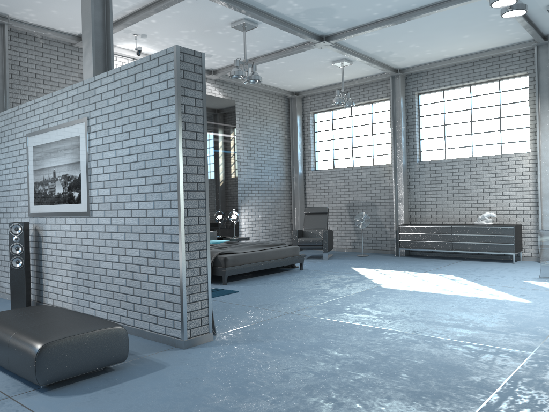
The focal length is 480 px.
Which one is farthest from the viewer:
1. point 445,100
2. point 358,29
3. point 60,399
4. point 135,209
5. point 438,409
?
point 445,100

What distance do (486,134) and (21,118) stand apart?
8185 millimetres

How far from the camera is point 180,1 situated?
6268mm

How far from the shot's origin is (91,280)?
4.88 metres

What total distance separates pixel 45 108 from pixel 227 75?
531 cm

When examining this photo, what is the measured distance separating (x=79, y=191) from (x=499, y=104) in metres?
7.95

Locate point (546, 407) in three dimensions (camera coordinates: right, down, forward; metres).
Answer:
(1.51, 1.12, 2.64)

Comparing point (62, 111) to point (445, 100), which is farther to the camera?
point (445, 100)

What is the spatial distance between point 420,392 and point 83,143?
391cm

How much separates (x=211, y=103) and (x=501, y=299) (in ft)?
22.3

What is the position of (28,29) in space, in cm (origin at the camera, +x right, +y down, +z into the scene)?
(-368, -263, 711)

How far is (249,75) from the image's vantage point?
749cm

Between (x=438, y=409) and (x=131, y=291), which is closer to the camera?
(x=438, y=409)

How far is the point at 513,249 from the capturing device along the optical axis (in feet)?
28.0

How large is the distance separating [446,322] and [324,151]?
787 centimetres

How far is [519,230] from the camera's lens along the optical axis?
871 cm

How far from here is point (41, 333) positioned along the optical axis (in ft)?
10.5

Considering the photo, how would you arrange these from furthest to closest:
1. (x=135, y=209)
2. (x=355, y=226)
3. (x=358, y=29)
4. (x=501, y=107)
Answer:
(x=355, y=226)
(x=501, y=107)
(x=358, y=29)
(x=135, y=209)

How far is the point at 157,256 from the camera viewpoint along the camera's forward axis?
13.5 feet

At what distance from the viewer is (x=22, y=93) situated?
7.27 meters

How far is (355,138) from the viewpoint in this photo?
11417mm

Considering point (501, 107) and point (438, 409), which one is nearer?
point (438, 409)

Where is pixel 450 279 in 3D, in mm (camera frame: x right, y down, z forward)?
(2579, 1083, 6984)
